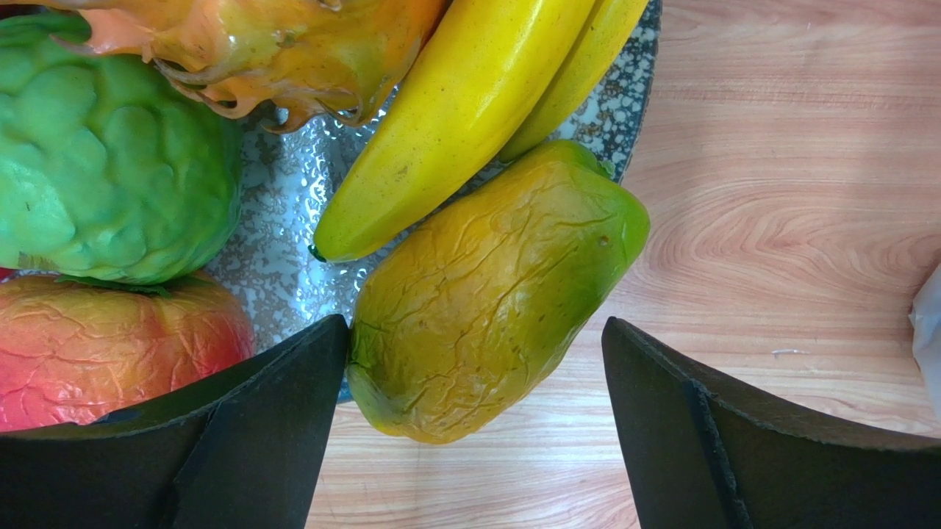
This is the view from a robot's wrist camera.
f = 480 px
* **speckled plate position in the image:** <281, 275>
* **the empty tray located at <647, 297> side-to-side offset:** empty tray not found
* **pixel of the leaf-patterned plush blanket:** leaf-patterned plush blanket not found
